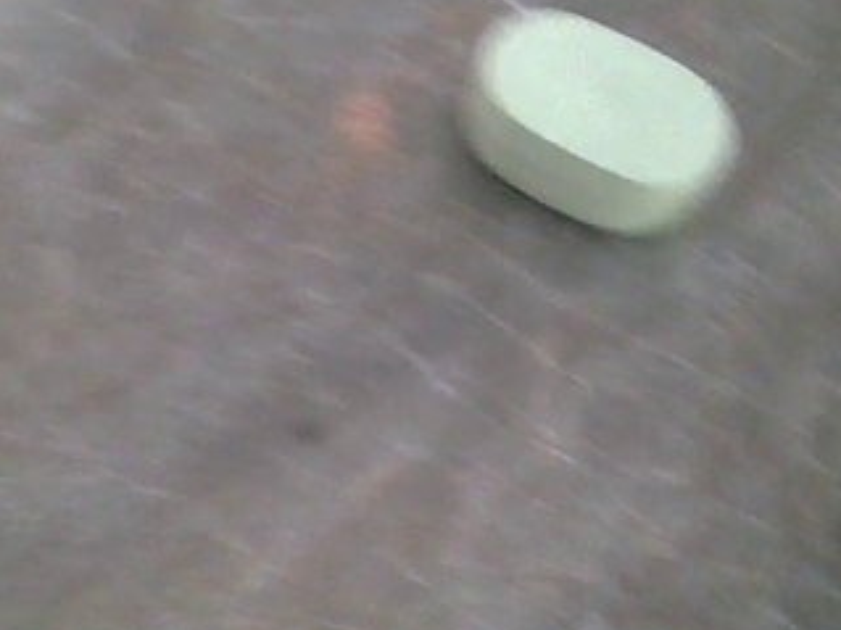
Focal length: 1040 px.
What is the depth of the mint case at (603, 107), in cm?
24.8
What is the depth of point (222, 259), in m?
0.234
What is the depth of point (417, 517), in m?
0.211
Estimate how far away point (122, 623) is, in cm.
19.7
